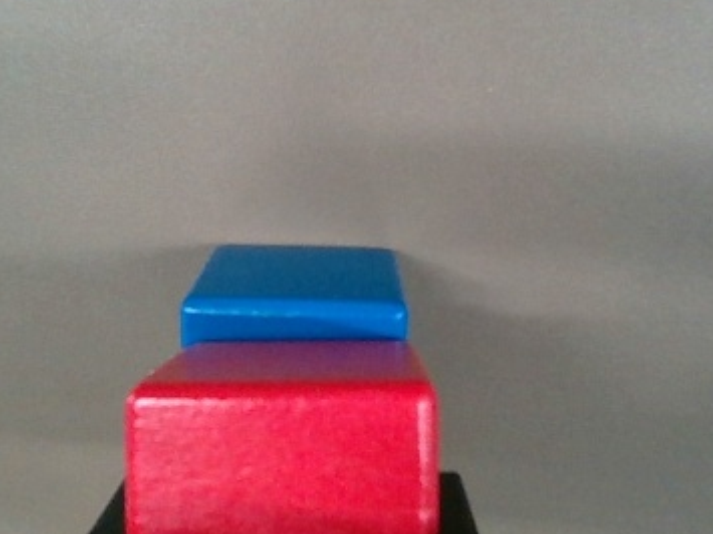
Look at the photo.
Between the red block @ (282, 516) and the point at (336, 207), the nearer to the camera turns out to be the red block @ (282, 516).
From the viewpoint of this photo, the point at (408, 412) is 12.6 cm away.
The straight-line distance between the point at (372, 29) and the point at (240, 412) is 10.9 cm.
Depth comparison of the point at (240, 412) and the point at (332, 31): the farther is the point at (332, 31).
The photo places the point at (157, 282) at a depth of 21.1 cm.
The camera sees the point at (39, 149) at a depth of 20.1 cm.
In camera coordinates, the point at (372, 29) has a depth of 19.1 cm.
